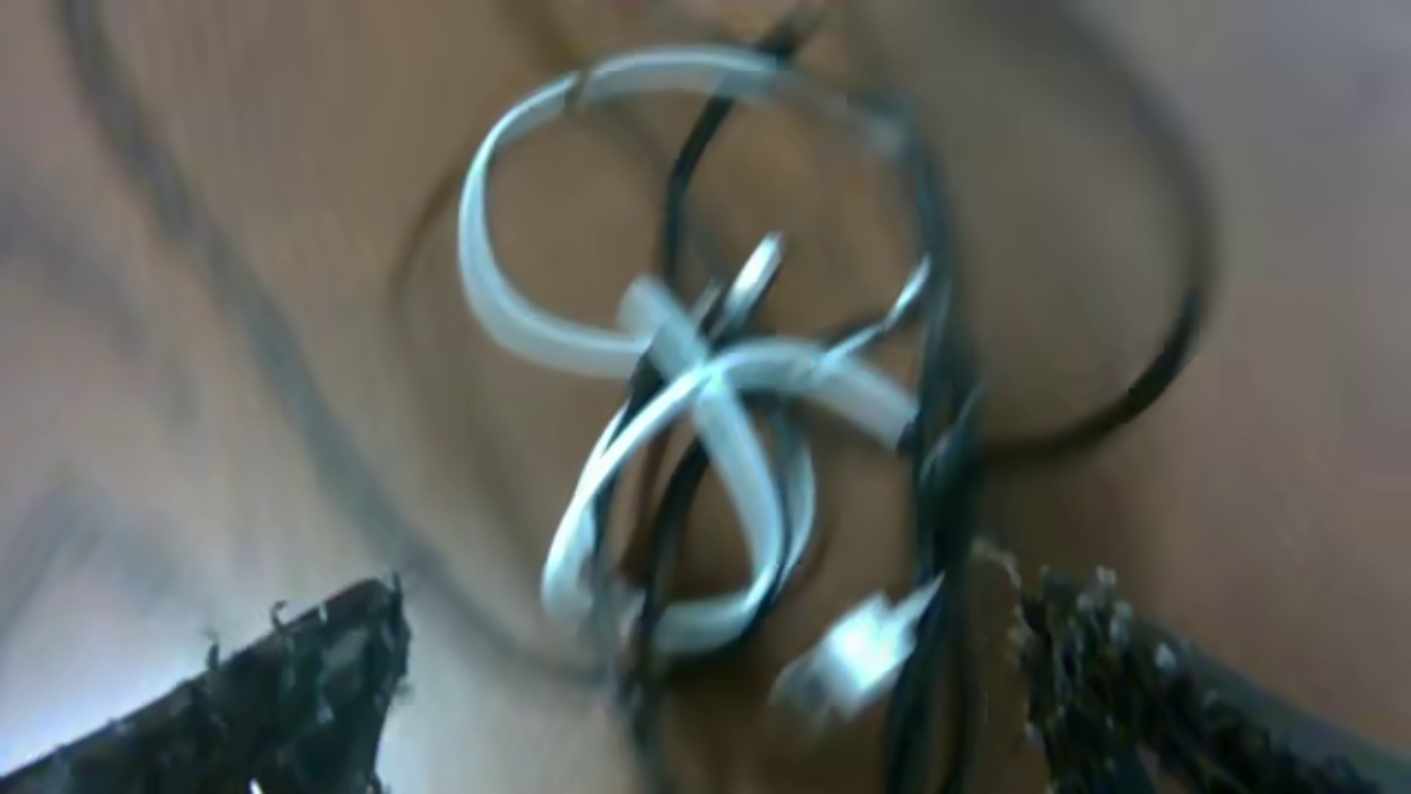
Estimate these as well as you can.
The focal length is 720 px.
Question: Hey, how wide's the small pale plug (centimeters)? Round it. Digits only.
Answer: 2

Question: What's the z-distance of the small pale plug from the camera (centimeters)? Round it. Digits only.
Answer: 19

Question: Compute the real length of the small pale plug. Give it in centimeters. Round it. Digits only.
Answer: 5

